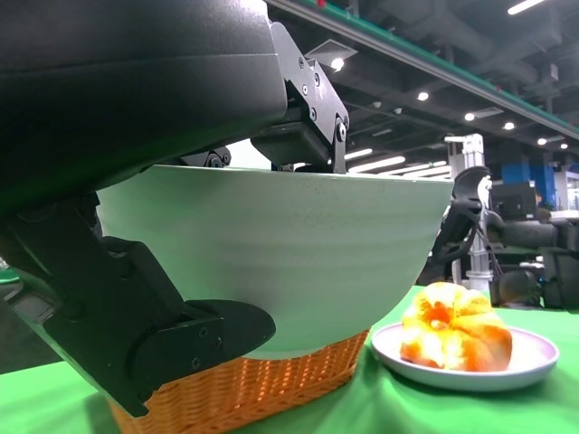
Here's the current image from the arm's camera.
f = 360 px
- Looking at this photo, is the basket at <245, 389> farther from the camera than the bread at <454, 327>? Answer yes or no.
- no
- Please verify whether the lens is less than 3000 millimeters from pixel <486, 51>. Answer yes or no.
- no
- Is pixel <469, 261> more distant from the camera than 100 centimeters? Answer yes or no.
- yes
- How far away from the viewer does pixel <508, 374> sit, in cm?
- about 31.9 centimeters
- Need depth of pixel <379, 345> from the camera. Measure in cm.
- about 43.2 centimeters
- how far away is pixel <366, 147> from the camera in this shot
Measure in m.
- about 6.026 meters
